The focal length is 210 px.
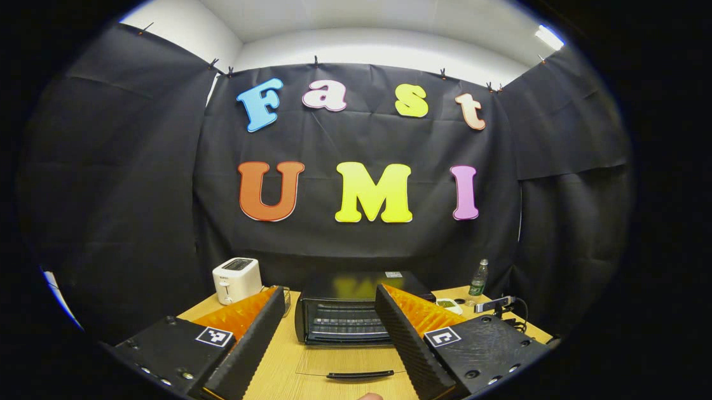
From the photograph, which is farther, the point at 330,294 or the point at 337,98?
the point at 337,98

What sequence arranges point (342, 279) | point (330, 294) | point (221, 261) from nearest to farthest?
point (330, 294) < point (342, 279) < point (221, 261)

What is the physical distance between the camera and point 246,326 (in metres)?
0.07

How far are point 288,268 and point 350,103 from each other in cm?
90.9

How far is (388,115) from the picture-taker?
0.89 m

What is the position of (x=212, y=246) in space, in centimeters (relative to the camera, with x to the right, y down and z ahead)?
(-67.7, 25.6, 76.6)

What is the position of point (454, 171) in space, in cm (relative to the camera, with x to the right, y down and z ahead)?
(45.7, -15.0, 85.6)

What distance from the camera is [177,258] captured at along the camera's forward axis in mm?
592

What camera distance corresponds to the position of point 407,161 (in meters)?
0.88

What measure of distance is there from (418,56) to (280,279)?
165.6 cm

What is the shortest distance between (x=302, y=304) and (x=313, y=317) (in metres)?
0.14

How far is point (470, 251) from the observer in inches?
33.30

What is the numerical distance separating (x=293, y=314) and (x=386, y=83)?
1254mm

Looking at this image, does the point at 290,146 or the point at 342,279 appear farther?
the point at 290,146

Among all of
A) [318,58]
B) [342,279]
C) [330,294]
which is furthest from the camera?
[318,58]

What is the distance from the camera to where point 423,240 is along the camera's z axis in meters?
0.83

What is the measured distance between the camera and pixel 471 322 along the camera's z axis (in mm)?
70

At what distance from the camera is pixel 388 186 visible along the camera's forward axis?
84.4cm

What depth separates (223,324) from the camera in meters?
0.07

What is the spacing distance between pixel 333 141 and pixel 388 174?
0.958 feet

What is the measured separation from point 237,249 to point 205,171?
433 mm

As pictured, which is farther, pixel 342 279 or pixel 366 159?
pixel 366 159

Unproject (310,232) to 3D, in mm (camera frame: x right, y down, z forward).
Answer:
(-181, 150, 792)
